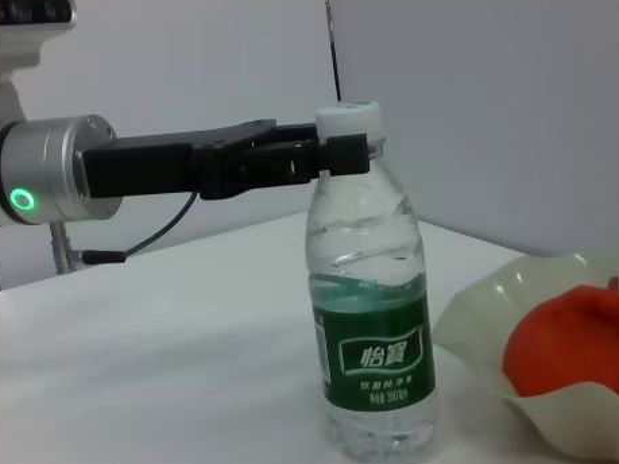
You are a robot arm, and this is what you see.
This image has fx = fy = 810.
(1) I need to know which of point (494, 251) and the bottle seen at (372, 314) is farther from the camera.
Solution: Point (494, 251).
(2) Could you check which is nearer to the camera, the orange seen at (581, 340) or point (251, 364)?
Solution: The orange seen at (581, 340).
(3) Would you say point (76, 147) lies more than 700 mm from where the camera is? Yes or no?
Solution: No.
(4) What is the true 3D distance from the orange seen at (581, 340) to the bottle seen at (372, 314)?
Solution: Roughly 109 mm.
(5) Distance of point (251, 364) relative to point (76, 147)?
Solution: Roughly 219 mm.
(6) How far would I have to move to get from point (266, 368) to point (494, 251) in a straight line?
Solution: Roughly 268 mm.
(7) I want to know how far point (410, 312) is from point (89, 356).
Solution: Roughly 315 mm.
